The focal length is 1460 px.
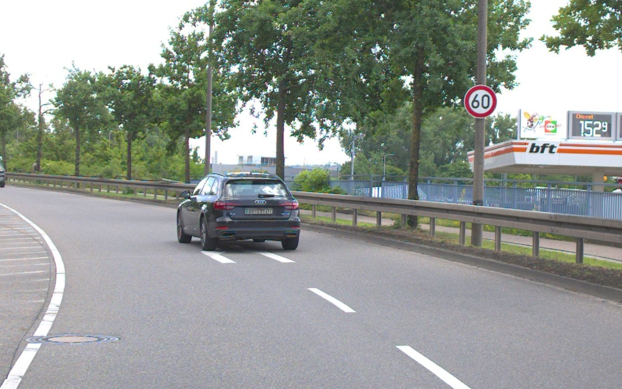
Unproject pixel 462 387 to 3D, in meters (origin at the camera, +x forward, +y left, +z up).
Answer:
(10.85, -1.12, -1.42)

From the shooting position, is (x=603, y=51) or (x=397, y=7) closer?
(x=603, y=51)

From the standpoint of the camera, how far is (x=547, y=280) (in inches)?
792

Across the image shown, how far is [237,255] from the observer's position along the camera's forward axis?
85.2ft

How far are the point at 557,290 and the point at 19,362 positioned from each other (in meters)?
8.67

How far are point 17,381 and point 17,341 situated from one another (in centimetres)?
255

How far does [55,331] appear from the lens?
14628mm

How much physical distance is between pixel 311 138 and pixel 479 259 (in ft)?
77.2

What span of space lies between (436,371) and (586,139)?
133 ft

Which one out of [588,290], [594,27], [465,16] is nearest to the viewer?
[588,290]

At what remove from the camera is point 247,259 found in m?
24.9

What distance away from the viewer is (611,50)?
20949 mm

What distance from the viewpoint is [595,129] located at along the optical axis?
51.2 meters

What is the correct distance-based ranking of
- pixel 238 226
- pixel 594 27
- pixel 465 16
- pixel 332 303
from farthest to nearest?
pixel 465 16 > pixel 238 226 > pixel 594 27 > pixel 332 303

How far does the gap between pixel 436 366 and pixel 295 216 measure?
1373cm

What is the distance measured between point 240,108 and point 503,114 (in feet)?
96.7

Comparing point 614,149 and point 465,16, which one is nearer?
point 465,16

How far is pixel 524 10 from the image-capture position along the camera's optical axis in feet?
102

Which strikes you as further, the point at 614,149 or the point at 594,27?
the point at 614,149

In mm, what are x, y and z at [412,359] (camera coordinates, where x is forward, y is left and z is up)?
(12500, -863, -1399)

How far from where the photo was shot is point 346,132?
133ft

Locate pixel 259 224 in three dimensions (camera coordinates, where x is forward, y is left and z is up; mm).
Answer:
(25497, 893, -514)

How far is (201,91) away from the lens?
54.6 meters
